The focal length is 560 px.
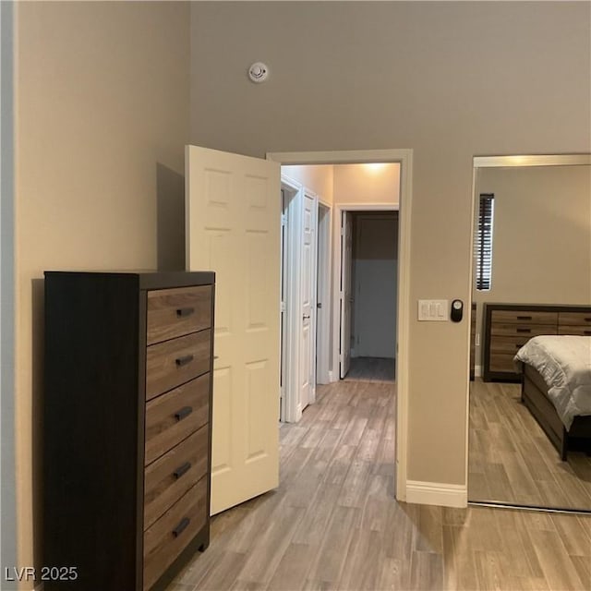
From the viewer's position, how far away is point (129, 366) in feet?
6.56

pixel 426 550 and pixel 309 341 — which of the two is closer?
pixel 426 550

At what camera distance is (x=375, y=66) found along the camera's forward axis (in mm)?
3209

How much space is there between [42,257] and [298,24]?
2080mm

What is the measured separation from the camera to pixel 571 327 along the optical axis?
3180 millimetres

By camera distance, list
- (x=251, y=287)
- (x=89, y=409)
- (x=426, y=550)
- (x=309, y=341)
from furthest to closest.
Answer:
(x=309, y=341)
(x=251, y=287)
(x=426, y=550)
(x=89, y=409)

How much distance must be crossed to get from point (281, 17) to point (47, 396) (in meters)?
2.49

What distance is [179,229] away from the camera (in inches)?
137

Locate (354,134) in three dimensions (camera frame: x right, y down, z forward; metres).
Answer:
(0.34, -0.94, 3.25)

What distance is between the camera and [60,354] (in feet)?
6.84

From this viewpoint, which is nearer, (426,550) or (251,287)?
(426,550)

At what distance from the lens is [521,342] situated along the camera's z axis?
330cm

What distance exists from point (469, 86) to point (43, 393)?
2.66 m

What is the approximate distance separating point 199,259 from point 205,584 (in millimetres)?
1508

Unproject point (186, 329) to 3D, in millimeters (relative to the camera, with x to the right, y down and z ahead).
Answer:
(-464, 144, 2377)

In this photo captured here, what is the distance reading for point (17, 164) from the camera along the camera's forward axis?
6.59ft

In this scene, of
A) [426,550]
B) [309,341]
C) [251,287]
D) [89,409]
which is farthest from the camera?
[309,341]

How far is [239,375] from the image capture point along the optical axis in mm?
3129

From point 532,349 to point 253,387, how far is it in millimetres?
1655

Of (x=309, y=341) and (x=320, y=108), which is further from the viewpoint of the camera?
(x=309, y=341)

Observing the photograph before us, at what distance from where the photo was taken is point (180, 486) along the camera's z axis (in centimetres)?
238

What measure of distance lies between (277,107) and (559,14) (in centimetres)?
161

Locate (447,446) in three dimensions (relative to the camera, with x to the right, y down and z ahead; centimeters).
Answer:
(88, 88, 323)
